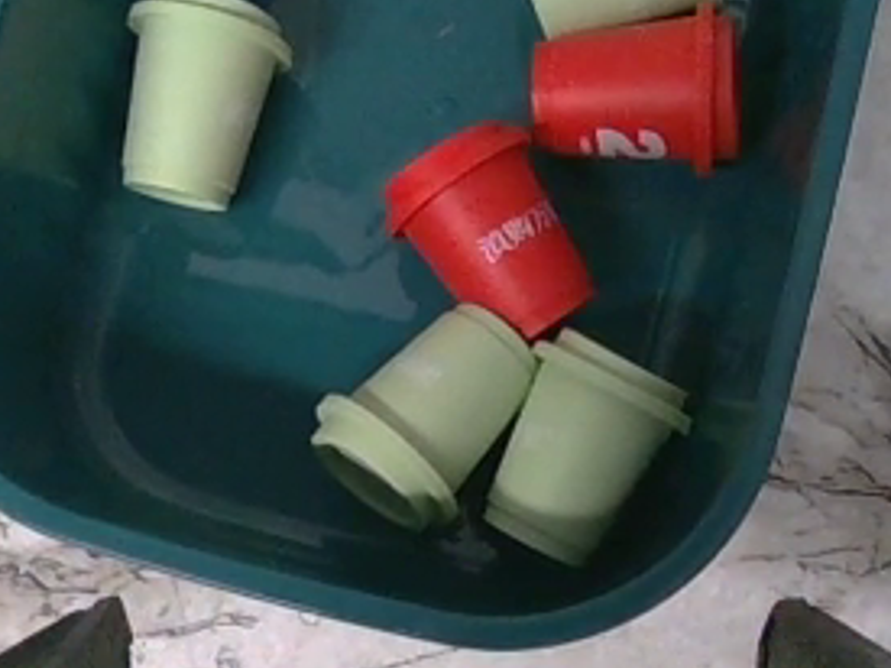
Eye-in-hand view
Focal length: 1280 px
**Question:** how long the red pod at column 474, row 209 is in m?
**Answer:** 0.044 m

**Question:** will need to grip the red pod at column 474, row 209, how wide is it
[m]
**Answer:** 0.028 m

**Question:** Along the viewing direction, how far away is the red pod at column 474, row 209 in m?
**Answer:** 0.264 m

